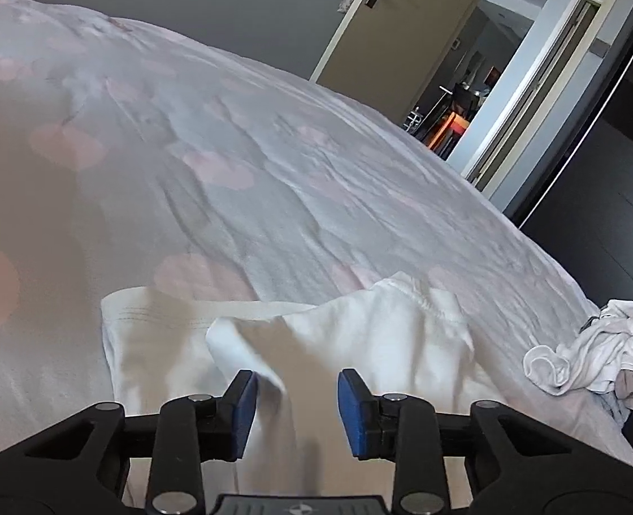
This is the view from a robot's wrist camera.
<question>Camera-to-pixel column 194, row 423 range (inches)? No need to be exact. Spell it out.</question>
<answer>Three inches</answer>
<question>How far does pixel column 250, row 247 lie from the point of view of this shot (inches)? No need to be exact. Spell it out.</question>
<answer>Thirteen inches</answer>
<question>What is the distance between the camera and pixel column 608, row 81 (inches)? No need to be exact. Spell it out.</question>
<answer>Sixty-one inches</answer>
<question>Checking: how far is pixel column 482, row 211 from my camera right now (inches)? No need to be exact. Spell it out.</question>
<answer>Thirty-six inches</answer>
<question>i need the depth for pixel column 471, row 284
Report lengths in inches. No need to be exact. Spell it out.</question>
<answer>Twenty inches</answer>
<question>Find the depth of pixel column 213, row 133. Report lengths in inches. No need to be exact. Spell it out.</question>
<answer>Eighteen inches</answer>
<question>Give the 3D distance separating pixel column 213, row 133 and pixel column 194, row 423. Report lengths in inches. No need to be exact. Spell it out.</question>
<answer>Seventeen inches</answer>
